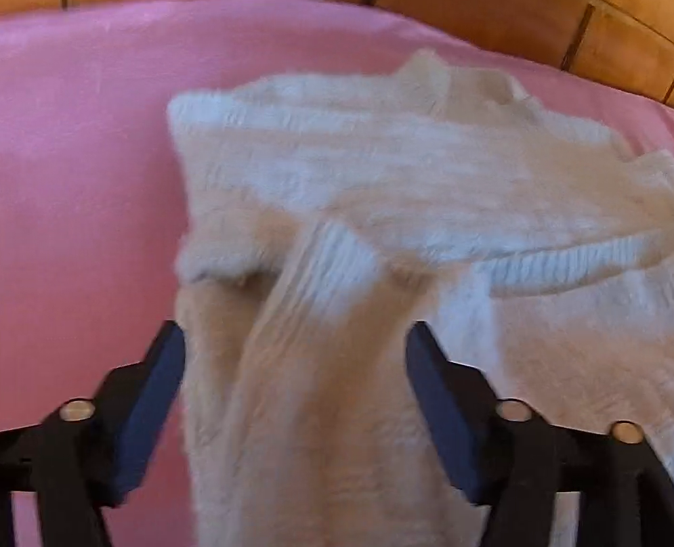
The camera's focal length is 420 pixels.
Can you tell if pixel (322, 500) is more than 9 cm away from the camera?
Yes.
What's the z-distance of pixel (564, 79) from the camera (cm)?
49.1 cm.
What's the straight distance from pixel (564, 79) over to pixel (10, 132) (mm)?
649 mm.
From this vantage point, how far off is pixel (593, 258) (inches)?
8.2 in.
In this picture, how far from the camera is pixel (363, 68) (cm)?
34.0 cm.
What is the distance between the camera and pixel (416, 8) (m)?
0.467 m.
